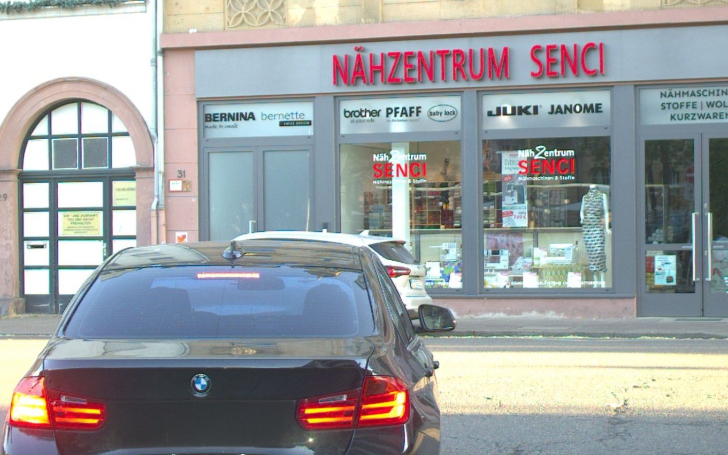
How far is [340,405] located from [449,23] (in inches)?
874

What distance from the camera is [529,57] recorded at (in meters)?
28.3

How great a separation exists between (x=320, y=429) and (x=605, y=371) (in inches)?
411

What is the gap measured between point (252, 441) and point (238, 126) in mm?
23782

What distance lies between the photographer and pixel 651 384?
15.6 m

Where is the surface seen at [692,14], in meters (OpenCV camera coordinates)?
(4.91, -3.16, 27.29)

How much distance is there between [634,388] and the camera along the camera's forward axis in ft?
49.5

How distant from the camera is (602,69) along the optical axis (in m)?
27.8

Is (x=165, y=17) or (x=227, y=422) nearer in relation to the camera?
(x=227, y=422)

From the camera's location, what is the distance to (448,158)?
32.4 metres

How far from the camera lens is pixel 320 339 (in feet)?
22.8

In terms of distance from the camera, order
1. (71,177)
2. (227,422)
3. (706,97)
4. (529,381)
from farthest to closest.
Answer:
(71,177) > (706,97) > (529,381) > (227,422)

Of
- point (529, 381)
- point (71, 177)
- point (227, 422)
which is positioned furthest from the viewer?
point (71, 177)

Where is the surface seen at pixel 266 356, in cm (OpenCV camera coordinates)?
(-36, 48, 684)

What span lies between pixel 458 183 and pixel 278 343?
25110 mm

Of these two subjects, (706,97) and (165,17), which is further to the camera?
(165,17)

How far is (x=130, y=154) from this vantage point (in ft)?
102

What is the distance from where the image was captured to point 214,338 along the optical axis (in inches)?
272

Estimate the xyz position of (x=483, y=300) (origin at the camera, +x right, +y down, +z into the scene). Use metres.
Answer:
(1.86, 1.12, 28.57)

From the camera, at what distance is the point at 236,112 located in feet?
99.4

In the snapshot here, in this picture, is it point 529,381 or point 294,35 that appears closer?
point 529,381

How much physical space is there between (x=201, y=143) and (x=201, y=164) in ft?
1.14

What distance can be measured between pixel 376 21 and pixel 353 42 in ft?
1.58
